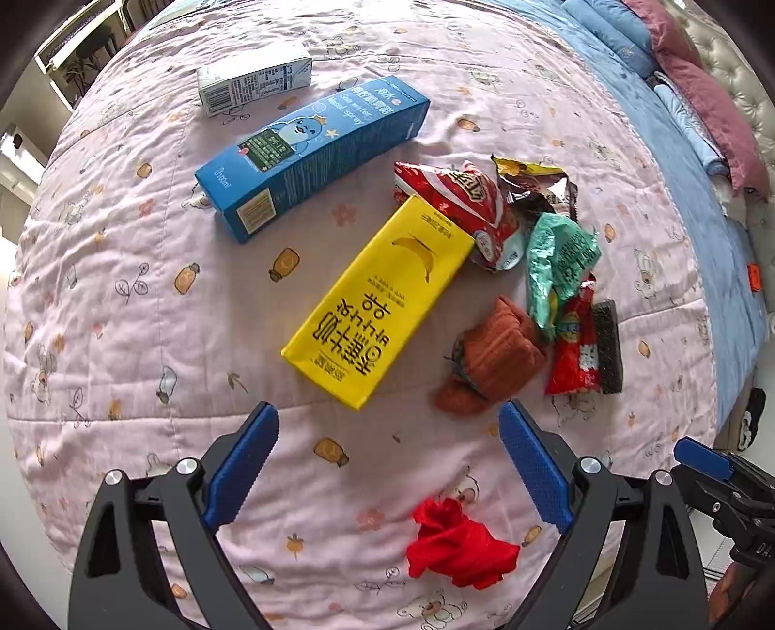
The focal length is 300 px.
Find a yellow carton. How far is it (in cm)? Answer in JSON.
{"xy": [345, 346], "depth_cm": 14.9}
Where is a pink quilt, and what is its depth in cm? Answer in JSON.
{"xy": [146, 329], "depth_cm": 16.3}
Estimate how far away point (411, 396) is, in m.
0.190
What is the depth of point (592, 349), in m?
0.192
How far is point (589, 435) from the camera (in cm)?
20.7
